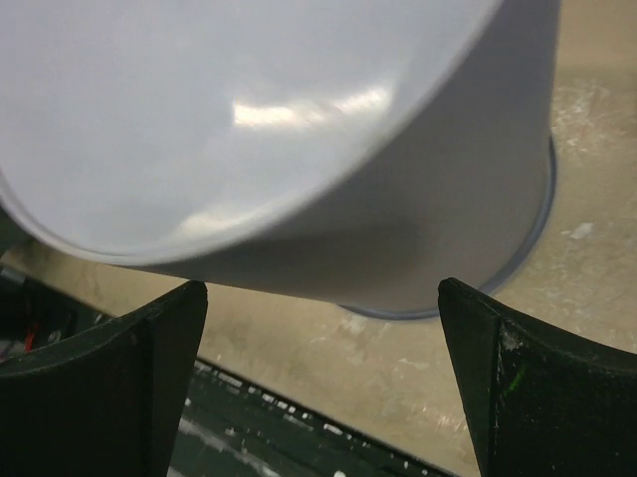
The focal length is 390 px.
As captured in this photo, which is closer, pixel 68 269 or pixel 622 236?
pixel 622 236

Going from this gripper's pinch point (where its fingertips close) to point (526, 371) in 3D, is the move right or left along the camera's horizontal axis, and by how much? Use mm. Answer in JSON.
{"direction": "right", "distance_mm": 45}

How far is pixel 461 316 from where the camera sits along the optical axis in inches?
4.94

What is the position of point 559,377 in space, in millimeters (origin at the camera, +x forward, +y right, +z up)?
(73, 44, -25)

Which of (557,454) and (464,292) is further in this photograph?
(464,292)

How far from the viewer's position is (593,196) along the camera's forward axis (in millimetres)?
285

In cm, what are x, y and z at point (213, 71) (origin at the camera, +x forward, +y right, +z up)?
(9.1, -2.6, 4.1)

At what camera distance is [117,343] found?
0.087m

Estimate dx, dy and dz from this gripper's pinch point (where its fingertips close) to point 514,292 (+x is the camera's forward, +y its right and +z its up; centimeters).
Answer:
(15.0, 14.7, -2.2)

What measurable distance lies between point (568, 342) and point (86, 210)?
11.7 centimetres

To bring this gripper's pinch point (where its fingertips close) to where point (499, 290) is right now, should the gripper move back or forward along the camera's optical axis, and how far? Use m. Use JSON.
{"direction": "forward", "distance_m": 0.155}

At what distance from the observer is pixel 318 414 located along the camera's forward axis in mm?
353

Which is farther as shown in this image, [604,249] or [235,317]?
[235,317]

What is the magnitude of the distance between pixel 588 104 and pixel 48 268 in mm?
652

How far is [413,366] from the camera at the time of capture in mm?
325

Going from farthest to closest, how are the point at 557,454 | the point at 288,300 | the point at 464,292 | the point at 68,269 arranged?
the point at 68,269, the point at 288,300, the point at 464,292, the point at 557,454

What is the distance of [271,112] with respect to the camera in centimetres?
8.4

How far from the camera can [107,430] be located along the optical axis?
0.082 m

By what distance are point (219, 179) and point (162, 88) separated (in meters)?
0.031

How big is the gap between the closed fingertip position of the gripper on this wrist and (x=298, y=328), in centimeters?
23.3

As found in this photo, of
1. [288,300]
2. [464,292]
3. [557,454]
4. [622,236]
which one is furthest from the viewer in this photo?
[288,300]

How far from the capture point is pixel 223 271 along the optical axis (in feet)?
0.331

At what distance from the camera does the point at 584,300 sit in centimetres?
28.0

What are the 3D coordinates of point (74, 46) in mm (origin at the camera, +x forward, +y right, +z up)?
(109, -71, 56)

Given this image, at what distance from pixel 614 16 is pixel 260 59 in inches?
13.29

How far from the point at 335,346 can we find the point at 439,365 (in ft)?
0.300

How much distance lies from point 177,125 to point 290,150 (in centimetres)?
3.0
